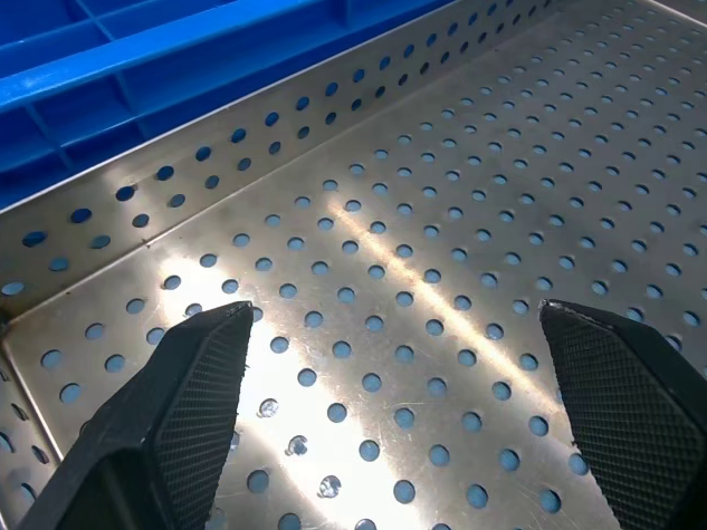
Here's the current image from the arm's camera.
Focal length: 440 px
From this vantage point, how far off is the spot at [471, 129]? Measure in cm. Answer: ~23.6cm
Am I right that the spot at [340, 340] is closer to the camera than the spot at [646, 349], or not? Answer: no
Say how far the spot at [646, 349] is from the spot at [636, 128]. Measure in cm. Answer: ~22.1cm
